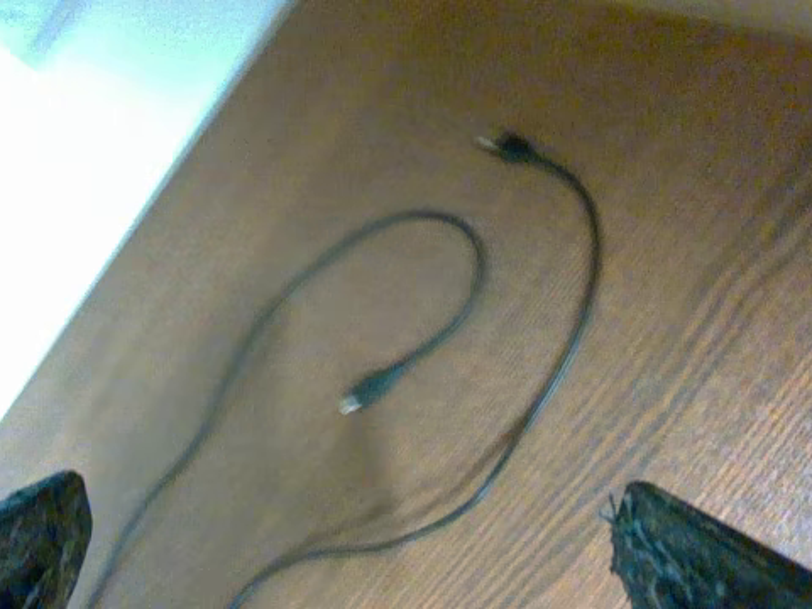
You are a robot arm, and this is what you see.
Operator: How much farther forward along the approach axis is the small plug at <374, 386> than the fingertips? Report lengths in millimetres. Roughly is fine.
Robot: 195 millimeters.
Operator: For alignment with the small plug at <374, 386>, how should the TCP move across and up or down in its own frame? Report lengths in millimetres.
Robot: Right by 9 millimeters, down by 103 millimeters.
